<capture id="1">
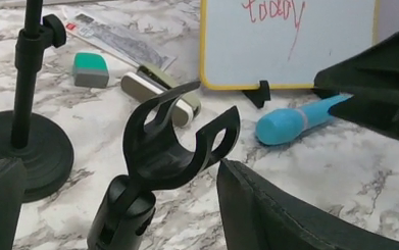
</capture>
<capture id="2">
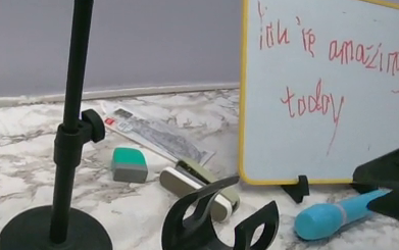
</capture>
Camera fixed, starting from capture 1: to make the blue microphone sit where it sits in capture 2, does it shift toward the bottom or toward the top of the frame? toward the bottom
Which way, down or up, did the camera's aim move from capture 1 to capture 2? up
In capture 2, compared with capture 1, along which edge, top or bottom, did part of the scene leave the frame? bottom
